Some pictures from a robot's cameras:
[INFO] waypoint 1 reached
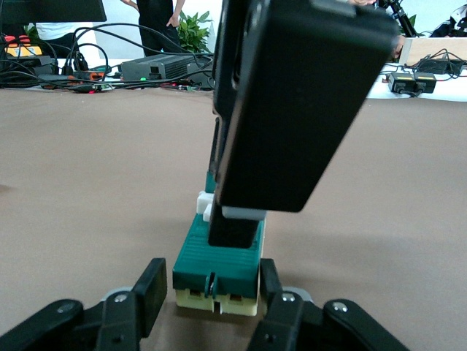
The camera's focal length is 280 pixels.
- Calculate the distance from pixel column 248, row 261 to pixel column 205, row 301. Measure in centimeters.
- 3.1 cm.
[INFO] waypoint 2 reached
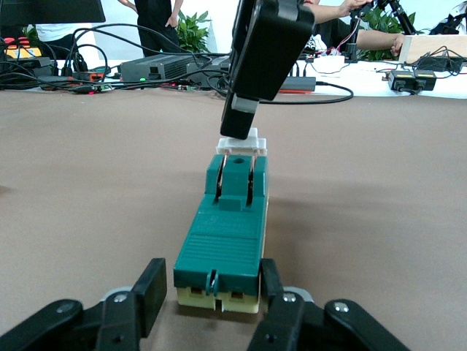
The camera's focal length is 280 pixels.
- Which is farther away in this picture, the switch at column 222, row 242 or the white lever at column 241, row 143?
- The white lever.
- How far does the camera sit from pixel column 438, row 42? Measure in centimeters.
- 96.3 cm.
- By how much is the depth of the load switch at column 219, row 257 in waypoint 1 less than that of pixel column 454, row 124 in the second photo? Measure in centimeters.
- 26.5 cm.
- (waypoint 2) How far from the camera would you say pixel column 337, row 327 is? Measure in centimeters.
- 10.0 cm.
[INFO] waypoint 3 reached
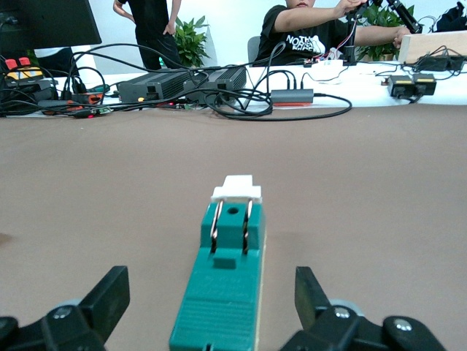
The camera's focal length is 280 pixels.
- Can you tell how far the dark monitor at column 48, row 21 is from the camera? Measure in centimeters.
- 73.8 cm.
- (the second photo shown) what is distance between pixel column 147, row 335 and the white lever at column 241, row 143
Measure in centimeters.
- 14.4 cm.
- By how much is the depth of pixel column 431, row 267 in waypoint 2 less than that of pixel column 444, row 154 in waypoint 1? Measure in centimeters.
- 15.3 cm.
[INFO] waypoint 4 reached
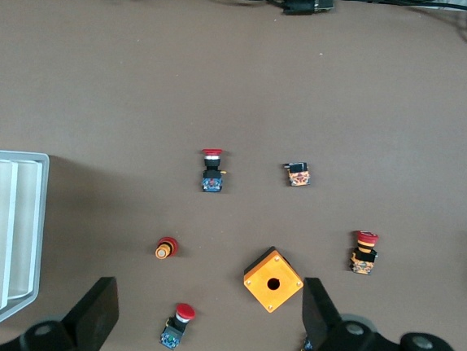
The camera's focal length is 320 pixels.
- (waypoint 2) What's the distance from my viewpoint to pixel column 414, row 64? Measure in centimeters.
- 92.9 cm.
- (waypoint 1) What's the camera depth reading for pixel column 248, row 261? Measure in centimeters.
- 14.6 cm.
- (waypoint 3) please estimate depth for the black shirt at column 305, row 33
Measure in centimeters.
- 153.2 cm.
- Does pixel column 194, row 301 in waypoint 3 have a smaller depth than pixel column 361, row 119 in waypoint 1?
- Yes.
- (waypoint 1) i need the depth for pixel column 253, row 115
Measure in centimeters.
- 8.3 cm.
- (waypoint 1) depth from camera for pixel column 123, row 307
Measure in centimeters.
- 10.8 cm.
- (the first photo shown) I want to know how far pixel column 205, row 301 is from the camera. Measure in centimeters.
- 14.7 cm.
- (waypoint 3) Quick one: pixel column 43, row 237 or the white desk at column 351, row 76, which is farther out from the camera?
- The white desk at column 351, row 76.
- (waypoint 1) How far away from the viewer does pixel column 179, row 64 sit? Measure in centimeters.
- 74.7 cm.
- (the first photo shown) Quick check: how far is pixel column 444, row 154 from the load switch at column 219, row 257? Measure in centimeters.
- 31.8 cm.
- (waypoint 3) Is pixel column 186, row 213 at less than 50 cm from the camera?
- Yes.
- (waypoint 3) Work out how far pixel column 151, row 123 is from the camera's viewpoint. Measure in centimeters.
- 56.3 cm.
